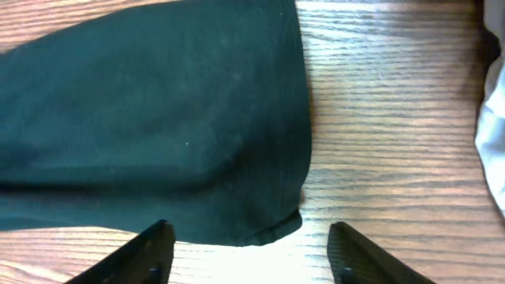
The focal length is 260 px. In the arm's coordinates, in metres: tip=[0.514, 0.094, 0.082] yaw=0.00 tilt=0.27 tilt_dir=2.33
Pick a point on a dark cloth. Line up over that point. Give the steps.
Dark cloth: at (155, 125)
Going straight down, the gripper lands at: (273, 165)
Gap right in the image ≈ -0.084 m
Gap up in the image ≈ 0.025 m
Image right, in the arm's axes = (cos(yaw), sin(yaw)) = (cos(0.00), sin(0.00)) = (1.000, 0.000)
Image up, in the arm's axes = (-sin(yaw), cos(yaw)) = (0.000, 1.000)
Move = gap right × image right + gap up × image up = -0.084 × (1.000, 0.000) + 0.025 × (0.000, 1.000) = (-0.084, 0.025) m
Goal = tip + move = (0.514, 0.094) + (-0.084, 0.025) = (0.430, 0.119) m
Distance to move = √((-0.084)² + 0.025²) = 0.088 m
Lined up already (within 0.02 m)? 0.088 ≥ 0.02, so no
